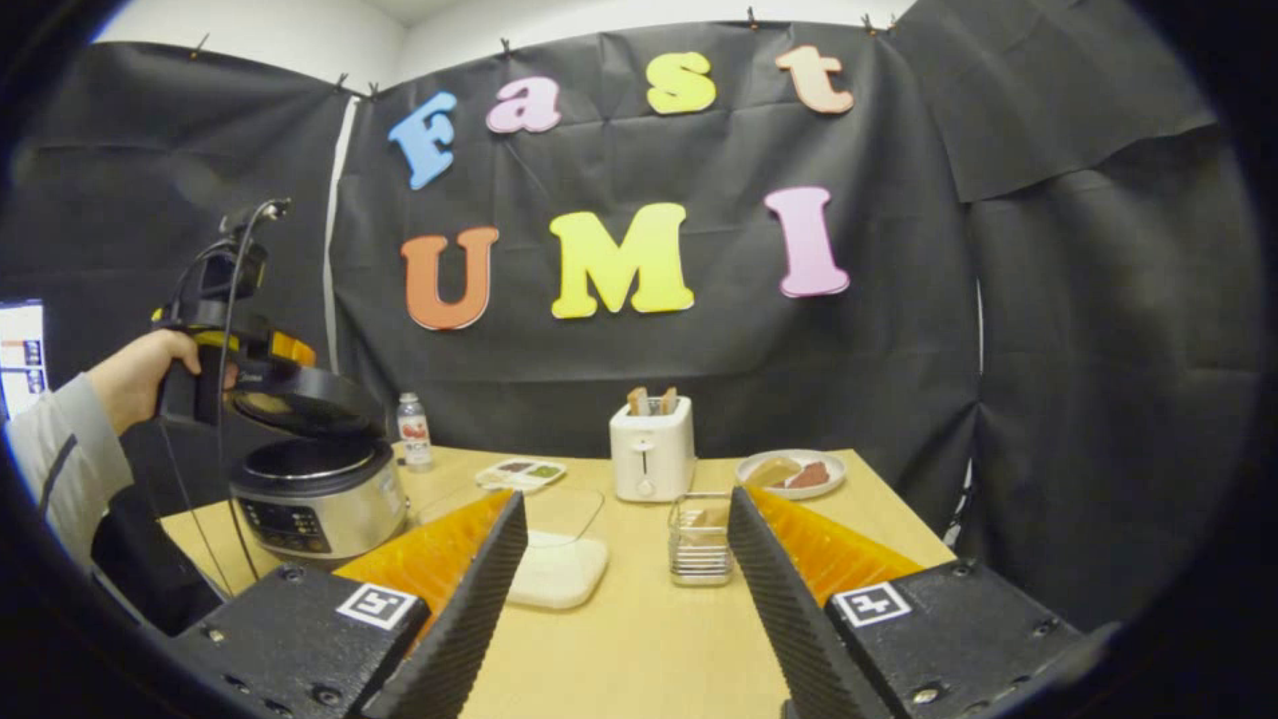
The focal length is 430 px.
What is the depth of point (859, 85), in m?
0.915
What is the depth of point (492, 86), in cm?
114.6
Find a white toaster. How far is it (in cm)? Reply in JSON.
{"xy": [653, 449], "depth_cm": 67.0}
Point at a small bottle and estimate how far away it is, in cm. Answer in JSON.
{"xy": [413, 430], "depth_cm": 82.2}
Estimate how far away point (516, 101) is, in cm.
111.8
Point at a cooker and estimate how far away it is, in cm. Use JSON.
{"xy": [316, 500], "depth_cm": 37.7}
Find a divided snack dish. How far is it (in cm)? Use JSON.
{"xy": [520, 473], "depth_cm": 82.2}
